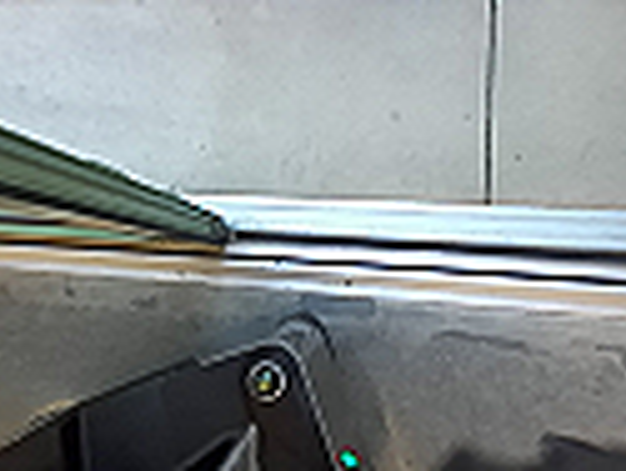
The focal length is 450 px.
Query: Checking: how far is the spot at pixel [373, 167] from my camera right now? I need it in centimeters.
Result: Around 94.1 centimeters.
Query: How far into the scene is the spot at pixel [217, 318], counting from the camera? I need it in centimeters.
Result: 98.7 centimeters from the camera.
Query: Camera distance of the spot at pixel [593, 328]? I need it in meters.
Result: Somewhere near 0.801 meters.
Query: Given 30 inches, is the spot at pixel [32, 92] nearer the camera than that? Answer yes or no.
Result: no
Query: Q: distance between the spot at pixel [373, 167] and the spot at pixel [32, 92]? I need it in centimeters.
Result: I get 93.1 centimeters.
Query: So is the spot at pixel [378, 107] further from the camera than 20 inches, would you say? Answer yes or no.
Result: yes
